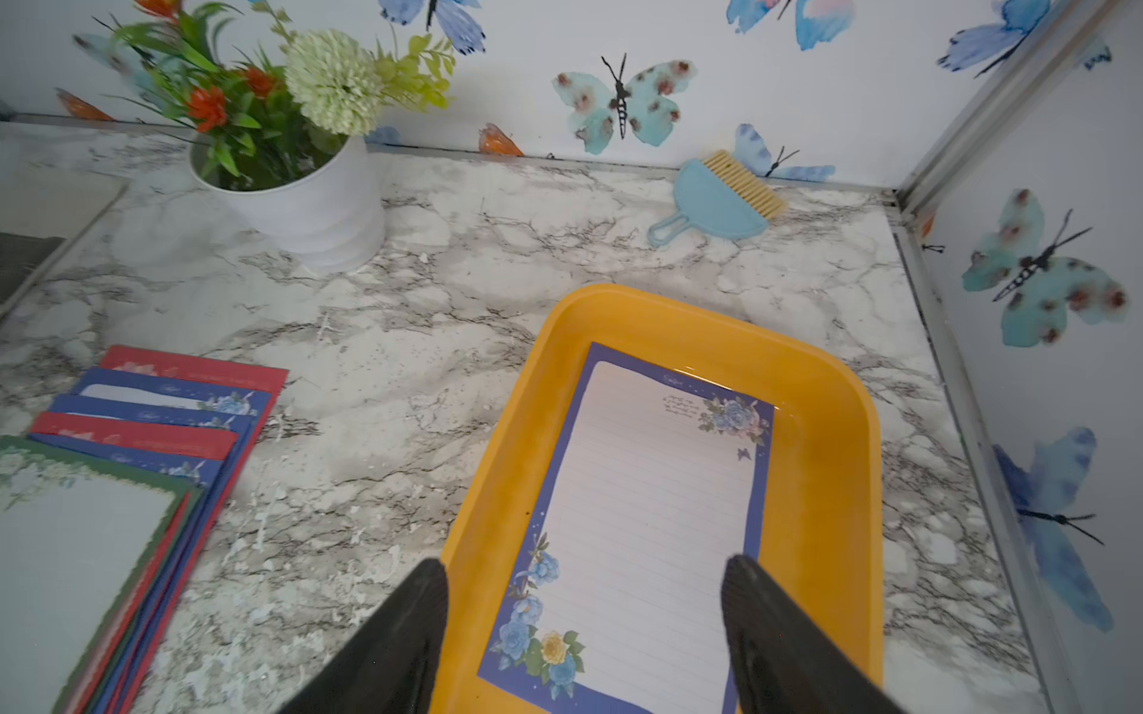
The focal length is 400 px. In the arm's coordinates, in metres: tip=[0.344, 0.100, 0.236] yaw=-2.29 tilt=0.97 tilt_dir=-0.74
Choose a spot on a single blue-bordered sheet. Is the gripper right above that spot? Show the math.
Single blue-bordered sheet: pixel (643, 513)
Spot straight below the gripper: (566, 590)
Error right in the picture ≈ 0.058 m
Error up in the picture ≈ 0.049 m
Picture right, in the arm's axes = (cos(yaw), sin(yaw)) = (cos(-2.29), sin(-2.29)) = (-0.659, -0.752)
Picture up, in the arm's axes = (-sin(yaw), cos(yaw)) = (0.752, -0.659)
Move = error right × picture right + error up × picture up = 0.058 × (-0.659, -0.752) + 0.049 × (0.752, -0.659) = (-0.001, -0.076) m
Target = tip + move = (0.344, 0.100) + (-0.001, -0.076) = (0.343, 0.024) m
Distance to move = √((-0.001)² + (-0.076)²) = 0.076 m
Lined up (within 0.02 m)? 0.076 ≥ 0.02, so no
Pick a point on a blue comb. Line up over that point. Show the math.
Blue comb: pixel (712, 201)
Spot straight below the gripper: (566, 590)
Error right in the picture ≈ 0.156 m
Error up in the picture ≈ 0.358 m
Picture right, in the arm's axes = (cos(yaw), sin(yaw)) = (cos(-2.29), sin(-2.29)) = (-0.659, -0.752)
Picture up, in the arm's axes = (-sin(yaw), cos(yaw)) = (0.752, -0.659)
Move = error right × picture right + error up × picture up = 0.156 × (-0.659, -0.752) + 0.358 × (0.752, -0.659) = (0.166, -0.353) m
Target = tip + move = (0.344, 0.100) + (0.166, -0.353) = (0.510, -0.253) m
Distance to move = √(0.166² + (-0.353)²) = 0.390 m
Lined up already (within 0.02 m)? 0.390 ≥ 0.02, so no
